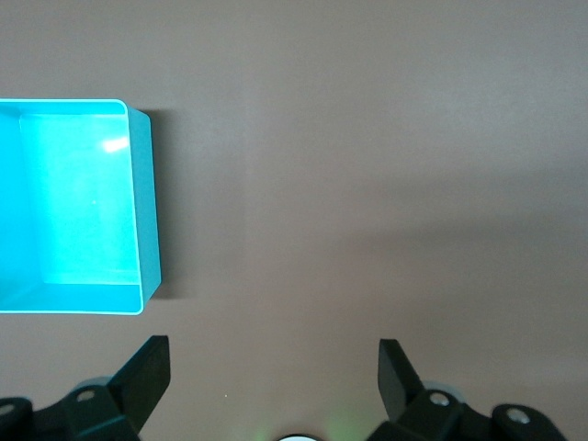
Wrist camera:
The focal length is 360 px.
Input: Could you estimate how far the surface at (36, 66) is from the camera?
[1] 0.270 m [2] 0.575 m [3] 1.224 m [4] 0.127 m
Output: [2] 0.575 m
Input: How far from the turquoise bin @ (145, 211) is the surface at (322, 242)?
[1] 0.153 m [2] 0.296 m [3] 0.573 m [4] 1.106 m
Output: [2] 0.296 m
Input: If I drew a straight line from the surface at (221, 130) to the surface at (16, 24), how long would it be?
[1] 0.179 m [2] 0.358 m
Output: [2] 0.358 m
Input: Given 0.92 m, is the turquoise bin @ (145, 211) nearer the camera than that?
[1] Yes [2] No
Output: [1] Yes
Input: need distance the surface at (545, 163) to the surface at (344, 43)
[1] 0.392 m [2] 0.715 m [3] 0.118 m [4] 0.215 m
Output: [1] 0.392 m
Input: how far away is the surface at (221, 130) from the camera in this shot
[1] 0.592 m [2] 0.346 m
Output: [1] 0.592 m
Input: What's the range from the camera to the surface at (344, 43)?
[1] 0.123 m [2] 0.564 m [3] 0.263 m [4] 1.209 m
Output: [2] 0.564 m
